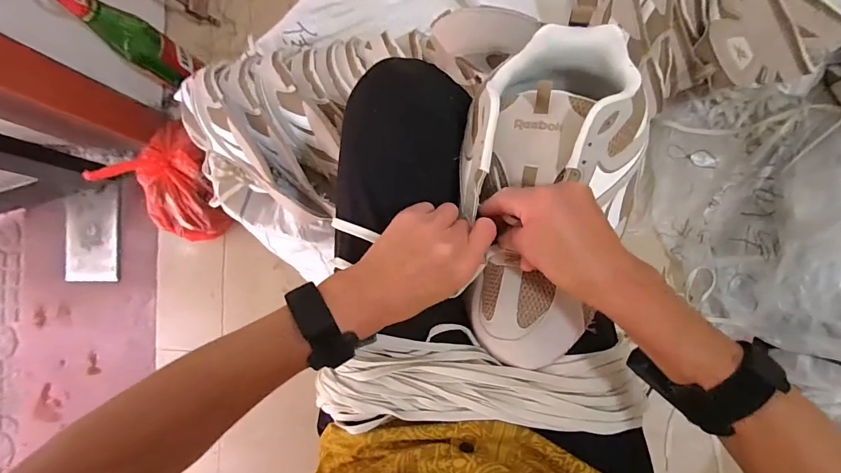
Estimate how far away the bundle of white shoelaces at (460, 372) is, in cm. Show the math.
Edges: (315, 382), (642, 385)
Real size across the view ≈ 28.3 cm
Apparent size = sqrt((642 - 315)^2 + (385 - 382)^2) = 327 px
Focal length ≈ 400 px
Depth = focal length * real size / apparent size = 400 * 28.3 / 327 = 34.6 cm
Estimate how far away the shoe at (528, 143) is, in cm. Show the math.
Edges: (609, 24), (502, 362)
Real size across the view ≈ 29.6 cm
Apparent size = sqrt((609 - 502)^2 + (362 - 24)^2) = 355 px
Depth = focal length * real size / apparent size = 400 * 29.6 / 355 = 33.4 cm
